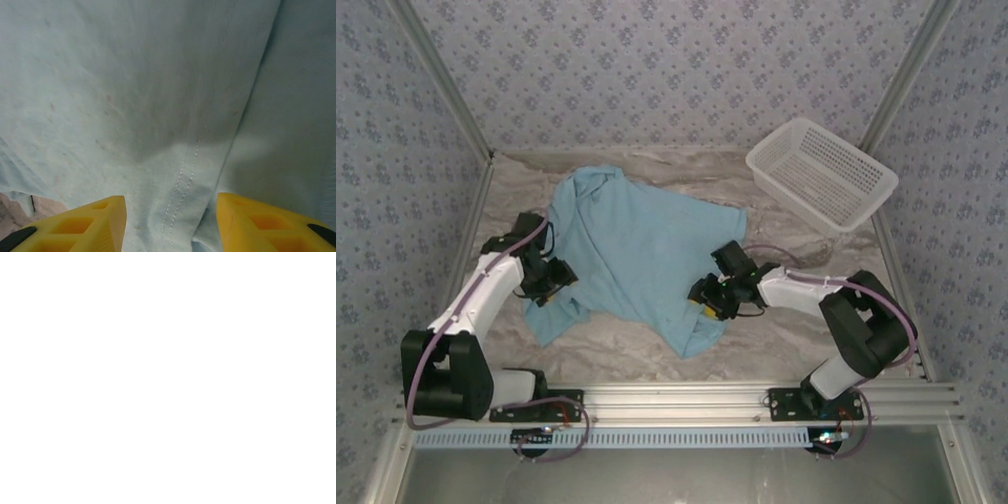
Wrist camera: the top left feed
fingertips to the stitched hem at 184,178 under 3 centimeters? (yes/no)
yes
